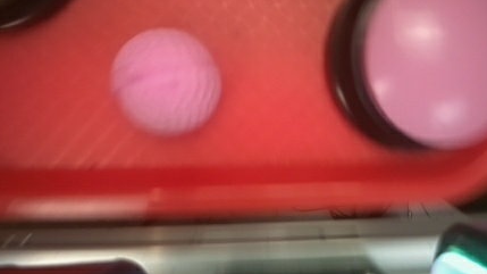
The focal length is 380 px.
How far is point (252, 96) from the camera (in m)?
0.17
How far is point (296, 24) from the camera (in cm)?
17.0
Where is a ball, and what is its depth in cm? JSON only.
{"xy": [165, 74], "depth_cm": 13.0}
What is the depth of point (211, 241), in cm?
16.5
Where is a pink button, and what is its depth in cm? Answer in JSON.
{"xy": [445, 60], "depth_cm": 14.7}
